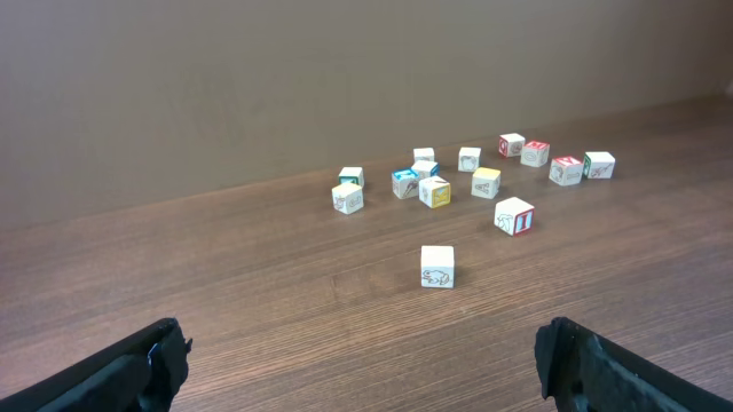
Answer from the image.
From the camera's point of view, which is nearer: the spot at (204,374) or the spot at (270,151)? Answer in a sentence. The spot at (204,374) and the spot at (270,151) differ in depth, and the closer of them is the spot at (204,374).
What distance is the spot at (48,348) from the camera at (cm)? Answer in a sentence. The camera is separated from the spot at (48,348) by 33.5 cm.
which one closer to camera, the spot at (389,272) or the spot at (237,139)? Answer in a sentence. Between the spot at (389,272) and the spot at (237,139), the one closer to the camera is the spot at (389,272).
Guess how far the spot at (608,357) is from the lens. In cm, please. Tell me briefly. The camera depth at the spot at (608,357) is 7.2 cm.
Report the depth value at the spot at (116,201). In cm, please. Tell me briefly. The camera depth at the spot at (116,201) is 57.1 cm.
